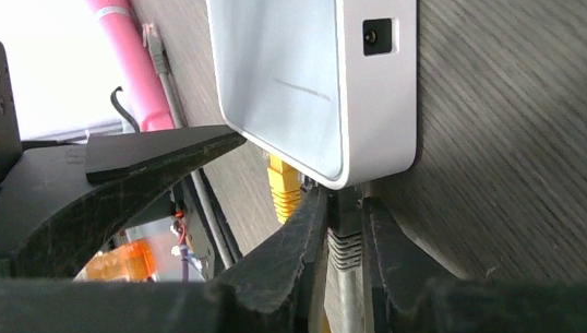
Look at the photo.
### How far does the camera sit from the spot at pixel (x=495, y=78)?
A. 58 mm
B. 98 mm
B. 98 mm

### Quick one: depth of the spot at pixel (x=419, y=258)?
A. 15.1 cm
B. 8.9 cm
B. 8.9 cm

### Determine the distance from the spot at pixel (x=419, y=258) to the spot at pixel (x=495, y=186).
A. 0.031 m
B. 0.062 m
A. 0.031 m

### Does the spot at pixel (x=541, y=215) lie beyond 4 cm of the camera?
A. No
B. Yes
B. Yes

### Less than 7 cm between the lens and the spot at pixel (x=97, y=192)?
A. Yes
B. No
B. No

